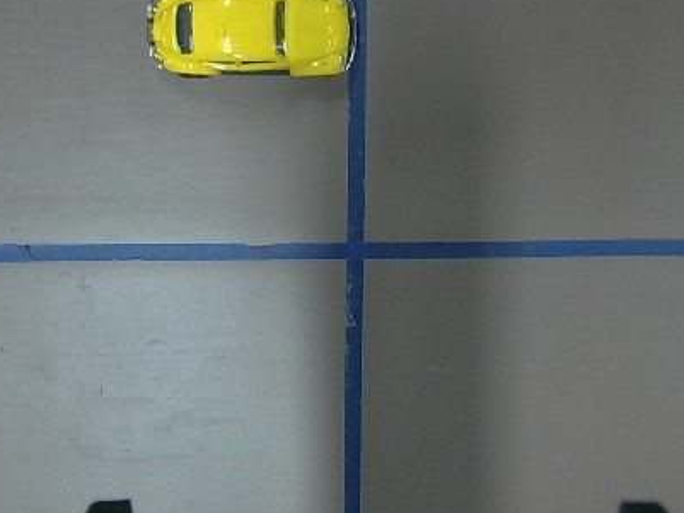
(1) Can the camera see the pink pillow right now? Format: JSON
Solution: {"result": false}
(2) Based on this photo, what's the distance between the surface at <464, 195> and the surface at <555, 464>? (Unit: centimeters) Format: JSON
Solution: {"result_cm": 18}
(3) At which pixel can you see the car, and how far away, in centimeters? Format: JSON
Solution: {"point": [253, 31], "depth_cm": 41}
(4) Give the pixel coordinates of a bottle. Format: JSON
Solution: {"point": null}
